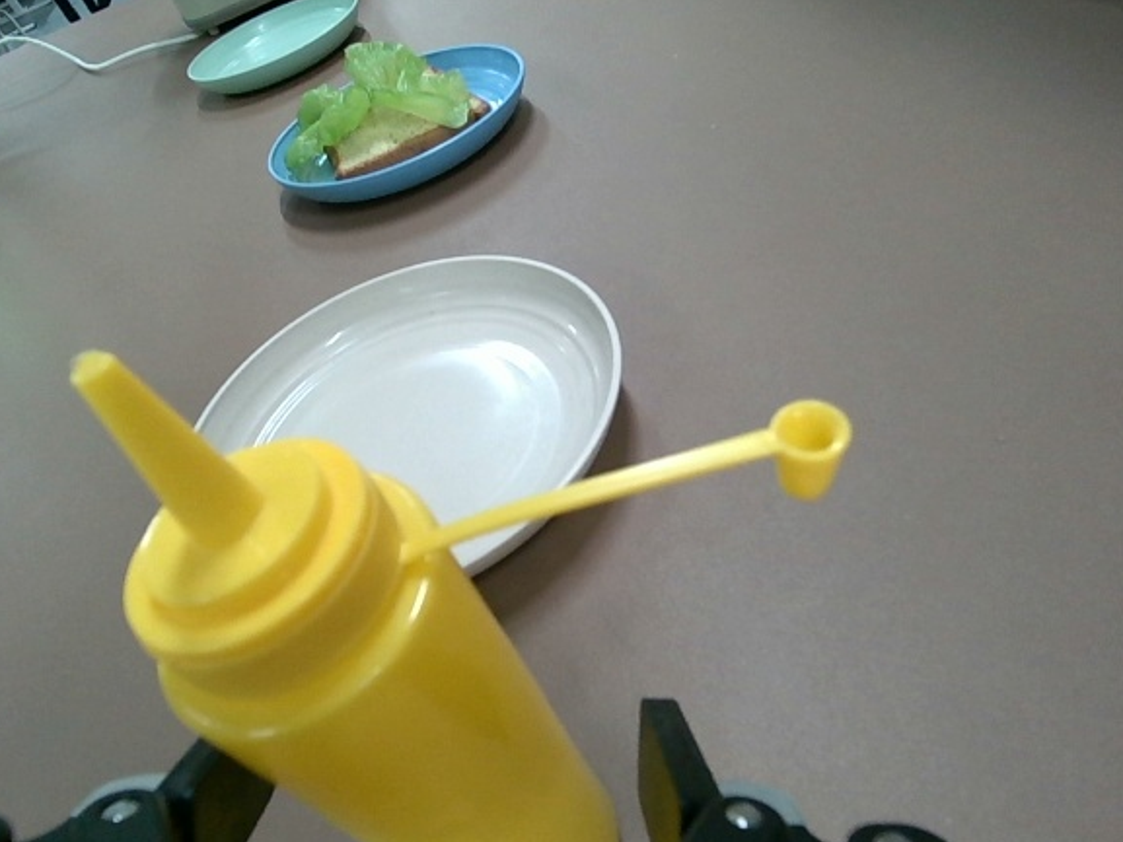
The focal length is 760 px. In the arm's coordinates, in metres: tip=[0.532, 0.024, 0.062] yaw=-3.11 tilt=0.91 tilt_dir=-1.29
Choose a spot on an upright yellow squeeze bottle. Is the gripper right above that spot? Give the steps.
Upright yellow squeeze bottle: pixel (372, 681)
Spot straight below the gripper: (461, 724)
Error right in the image ≈ 0.013 m, after correcting for the viewing angle (in raw pixels, the point is left of the landing spot)
Error up in the image ≈ -0.022 m, after correcting for the viewing angle (in raw pixels, the point is above the landing spot)
Image right, in the arm's axes = (cos(yaw), sin(yaw)) = (cos(-3.11), sin(-3.11)) = (-1.000, -0.032)
Image up, in the arm's axes = (-sin(yaw), cos(yaw)) = (0.032, -1.000)
Move = error right * image right + error up * image up = 0.013 * (-1.000, -0.032) + (-0.022) * (0.032, -1.000) = (-0.014, 0.022) m
Target = tip + move = (0.532, 0.024) + (-0.014, 0.022) = (0.518, 0.046) m
Distance to move = sqrt((-0.014)^2 + 0.022^2) = 0.026 m
Lined up (within 0.02 m)? 0.026 >= 0.02, so no
